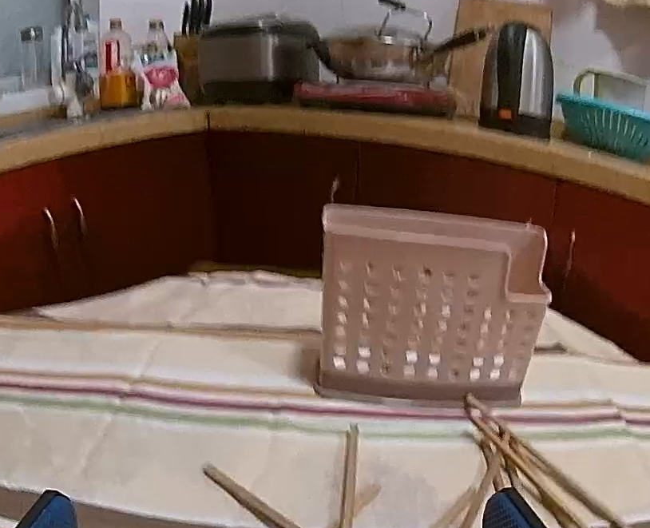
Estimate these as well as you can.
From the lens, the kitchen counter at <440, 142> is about 31.5 inches away.
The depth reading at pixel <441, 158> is 31.9 inches.
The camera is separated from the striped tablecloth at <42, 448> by 12.4 inches.
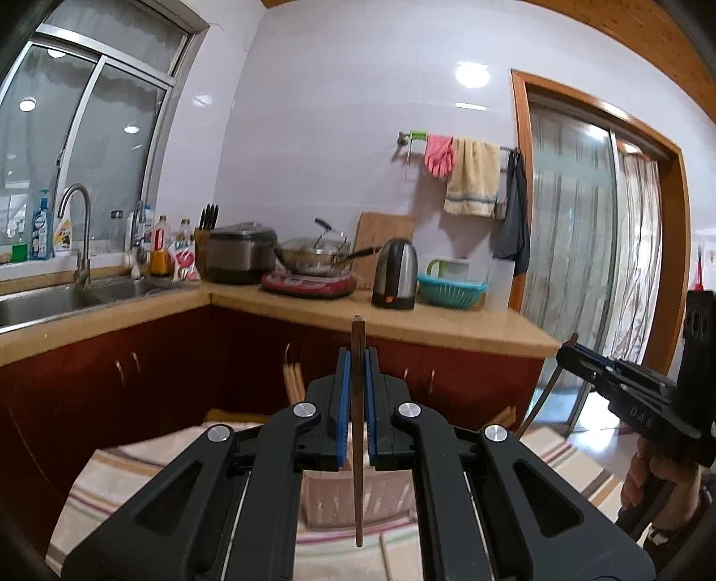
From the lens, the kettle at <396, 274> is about 34.3 inches away.
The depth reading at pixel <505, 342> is 26.0 inches.
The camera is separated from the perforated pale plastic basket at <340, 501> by 10.7 inches.
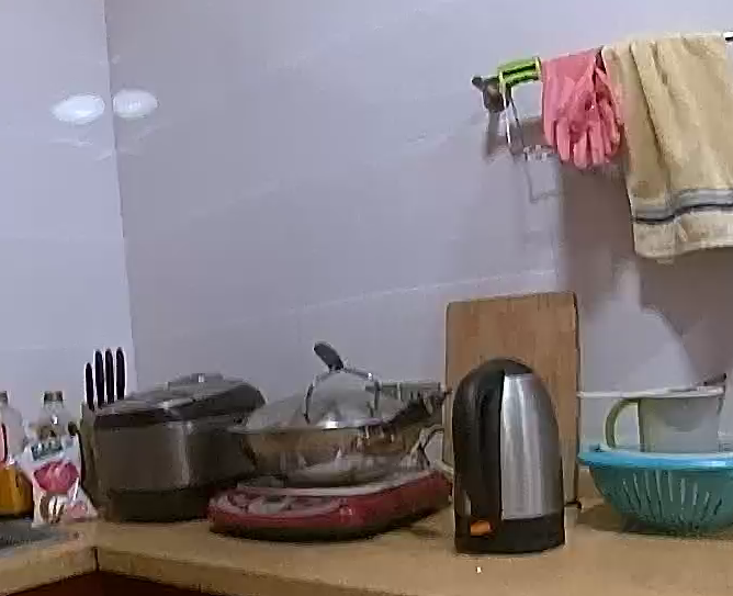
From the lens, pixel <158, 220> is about 70.2 inches away.
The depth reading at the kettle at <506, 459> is 31.1 inches.
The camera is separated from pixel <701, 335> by 41.2 inches.
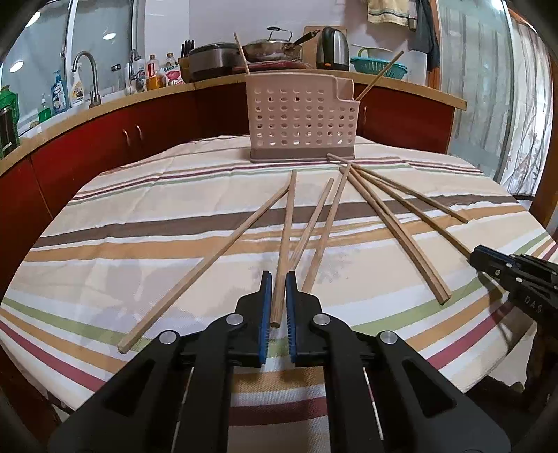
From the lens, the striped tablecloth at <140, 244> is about 7.5 inches away.
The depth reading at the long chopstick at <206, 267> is 6.6 inches.
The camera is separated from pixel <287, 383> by 3.8 inches.
